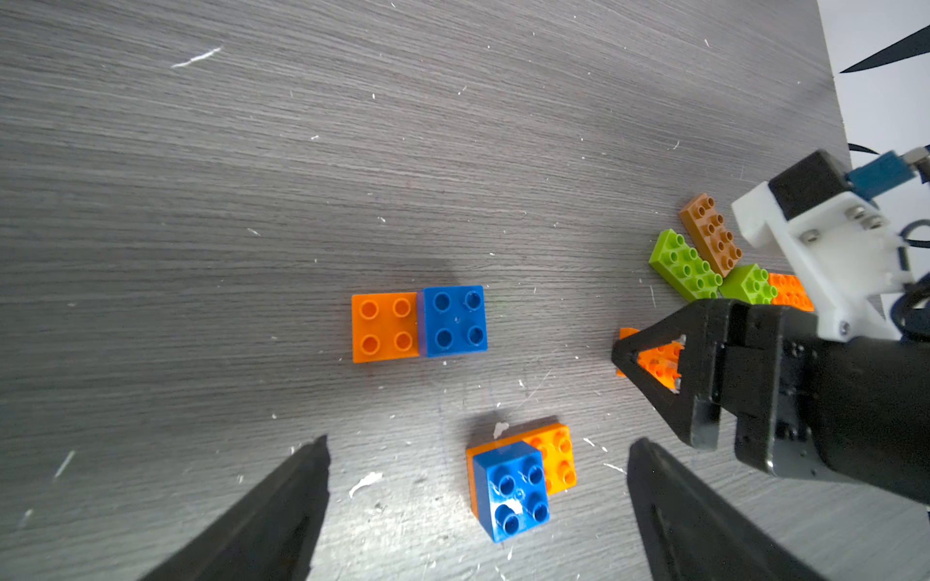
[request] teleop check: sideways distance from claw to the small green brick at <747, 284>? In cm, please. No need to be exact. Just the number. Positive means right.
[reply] +23
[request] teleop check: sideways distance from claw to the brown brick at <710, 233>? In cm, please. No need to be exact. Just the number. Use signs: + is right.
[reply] +20
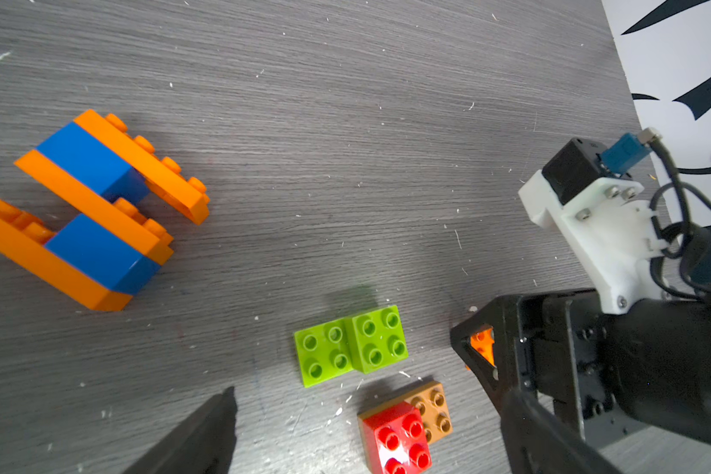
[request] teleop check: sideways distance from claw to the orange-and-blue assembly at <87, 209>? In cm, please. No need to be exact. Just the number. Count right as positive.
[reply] -13
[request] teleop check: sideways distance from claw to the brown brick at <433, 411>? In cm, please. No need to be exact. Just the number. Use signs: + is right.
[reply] +5
